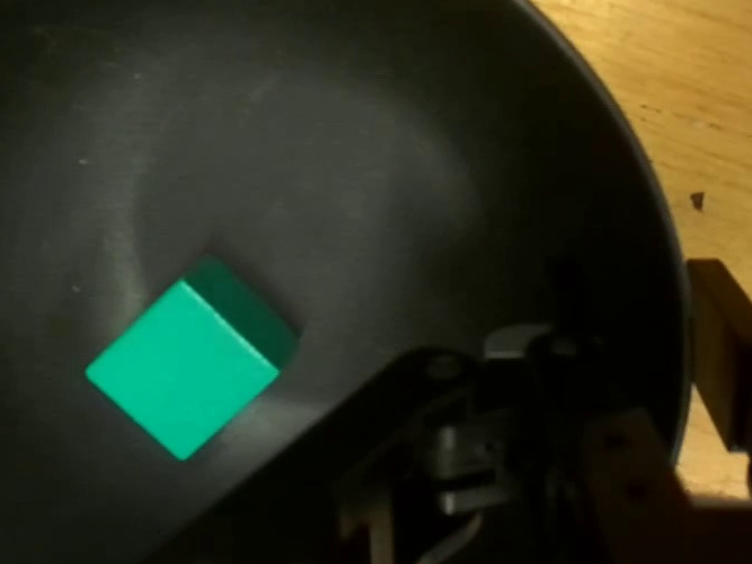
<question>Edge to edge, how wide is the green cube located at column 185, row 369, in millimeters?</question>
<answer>38 millimeters</answer>
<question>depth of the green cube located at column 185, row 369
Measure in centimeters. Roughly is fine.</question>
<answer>19 centimeters</answer>
